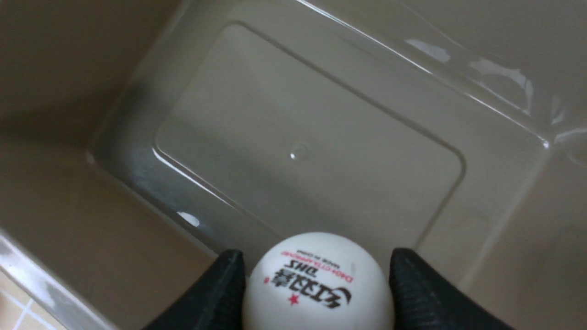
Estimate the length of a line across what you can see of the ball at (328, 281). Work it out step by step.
Physical size ~ 3.4 cm
Endpoints: (248, 281), (386, 281)
Size in the image = 386 - 248 = 138 px
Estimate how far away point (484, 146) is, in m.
0.234
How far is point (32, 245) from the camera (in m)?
0.175
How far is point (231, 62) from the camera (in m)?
0.263
